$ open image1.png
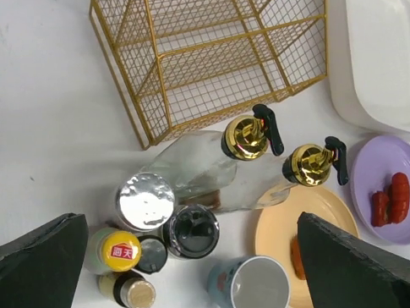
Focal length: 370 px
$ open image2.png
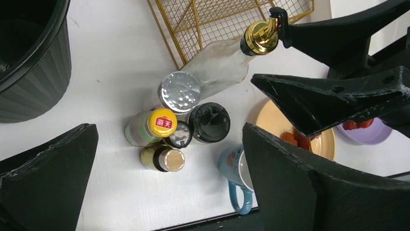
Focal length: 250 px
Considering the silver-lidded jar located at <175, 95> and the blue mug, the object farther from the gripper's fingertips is the blue mug.
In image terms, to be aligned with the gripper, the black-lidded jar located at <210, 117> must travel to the left.
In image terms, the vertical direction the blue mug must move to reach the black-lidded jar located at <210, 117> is up.
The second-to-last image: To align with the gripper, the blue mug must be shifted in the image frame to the left.
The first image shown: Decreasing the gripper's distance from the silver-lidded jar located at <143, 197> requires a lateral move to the left.
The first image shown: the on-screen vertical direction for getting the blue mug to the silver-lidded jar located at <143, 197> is up
